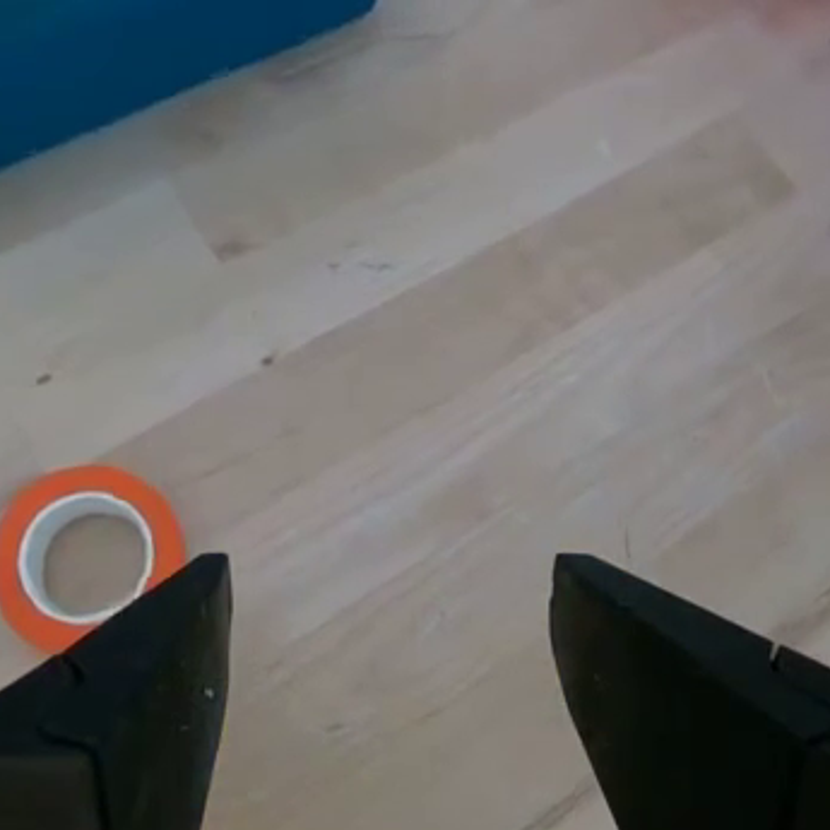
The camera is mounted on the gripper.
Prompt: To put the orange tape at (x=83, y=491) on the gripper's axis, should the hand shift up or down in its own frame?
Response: down

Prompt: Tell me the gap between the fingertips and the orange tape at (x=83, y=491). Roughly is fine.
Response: 17 centimeters

